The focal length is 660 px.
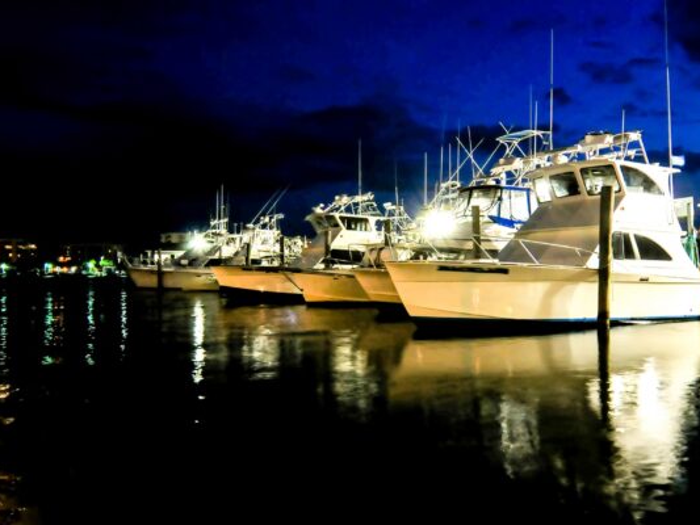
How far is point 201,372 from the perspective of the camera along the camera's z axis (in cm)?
1206

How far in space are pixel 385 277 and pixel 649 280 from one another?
31.6 feet

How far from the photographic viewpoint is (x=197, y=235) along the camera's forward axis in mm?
53824

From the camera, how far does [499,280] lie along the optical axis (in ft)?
53.6

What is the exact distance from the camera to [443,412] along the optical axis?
8426 mm

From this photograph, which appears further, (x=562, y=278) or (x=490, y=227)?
(x=490, y=227)

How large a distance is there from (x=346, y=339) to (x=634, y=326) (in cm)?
817

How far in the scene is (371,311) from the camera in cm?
2639

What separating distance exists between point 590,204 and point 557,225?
106cm

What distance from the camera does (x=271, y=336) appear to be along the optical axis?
58.5 ft

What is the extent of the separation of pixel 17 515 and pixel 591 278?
1474cm

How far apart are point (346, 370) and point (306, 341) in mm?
4676

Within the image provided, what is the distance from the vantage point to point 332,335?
1781 centimetres

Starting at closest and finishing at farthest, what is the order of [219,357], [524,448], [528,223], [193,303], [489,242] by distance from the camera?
[524,448] → [219,357] → [528,223] → [489,242] → [193,303]

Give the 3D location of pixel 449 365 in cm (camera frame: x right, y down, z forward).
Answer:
(185, 192, 1219)

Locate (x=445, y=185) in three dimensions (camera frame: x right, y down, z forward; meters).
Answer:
(4.69, -3.76, 32.14)

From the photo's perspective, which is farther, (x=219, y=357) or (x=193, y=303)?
(x=193, y=303)

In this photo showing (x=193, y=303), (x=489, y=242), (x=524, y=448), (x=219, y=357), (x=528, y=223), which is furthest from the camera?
(x=193, y=303)

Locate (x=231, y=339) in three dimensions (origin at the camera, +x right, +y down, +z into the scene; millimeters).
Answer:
(-3098, 2014, 17332)

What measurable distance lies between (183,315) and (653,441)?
69.4 ft

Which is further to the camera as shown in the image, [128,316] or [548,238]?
[128,316]

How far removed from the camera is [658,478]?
573 cm

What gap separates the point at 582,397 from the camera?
368 inches
